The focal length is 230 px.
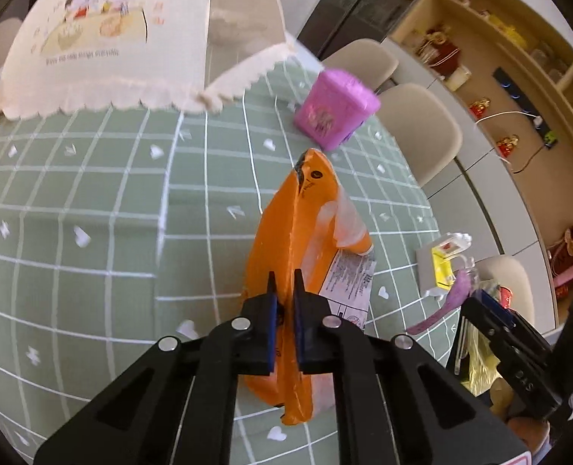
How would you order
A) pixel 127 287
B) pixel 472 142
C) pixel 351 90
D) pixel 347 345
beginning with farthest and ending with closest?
1. pixel 472 142
2. pixel 351 90
3. pixel 127 287
4. pixel 347 345

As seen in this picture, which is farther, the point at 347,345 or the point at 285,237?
the point at 285,237

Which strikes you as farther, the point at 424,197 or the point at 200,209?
the point at 424,197

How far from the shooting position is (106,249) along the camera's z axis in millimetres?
138

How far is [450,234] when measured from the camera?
0.253 m

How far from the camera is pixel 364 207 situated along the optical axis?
0.940ft

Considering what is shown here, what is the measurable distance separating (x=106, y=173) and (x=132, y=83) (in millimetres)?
133

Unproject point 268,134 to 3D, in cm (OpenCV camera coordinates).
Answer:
(-2.1, -12.1, 26.8)

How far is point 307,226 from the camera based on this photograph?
0.119 metres

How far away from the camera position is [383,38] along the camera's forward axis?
872 mm

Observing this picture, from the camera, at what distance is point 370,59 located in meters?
0.875

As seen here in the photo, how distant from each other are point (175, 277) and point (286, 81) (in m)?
0.378

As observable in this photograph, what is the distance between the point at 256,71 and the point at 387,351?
416 millimetres

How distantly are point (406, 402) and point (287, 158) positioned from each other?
0.257 meters

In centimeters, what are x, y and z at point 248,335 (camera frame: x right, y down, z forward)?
(-1.2, 3.4, 6.9)

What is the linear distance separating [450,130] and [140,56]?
93.0cm

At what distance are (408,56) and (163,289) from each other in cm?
133.0

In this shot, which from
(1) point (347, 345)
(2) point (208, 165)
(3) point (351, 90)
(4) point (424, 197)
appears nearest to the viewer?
(1) point (347, 345)

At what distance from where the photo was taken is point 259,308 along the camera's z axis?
8.3 centimetres

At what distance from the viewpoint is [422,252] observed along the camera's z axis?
11.28 inches

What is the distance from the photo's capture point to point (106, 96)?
17.8 cm

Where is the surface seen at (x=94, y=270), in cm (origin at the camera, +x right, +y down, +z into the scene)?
(-14.2, 3.0, 12.7)

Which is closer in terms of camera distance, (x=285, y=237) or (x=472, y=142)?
(x=285, y=237)
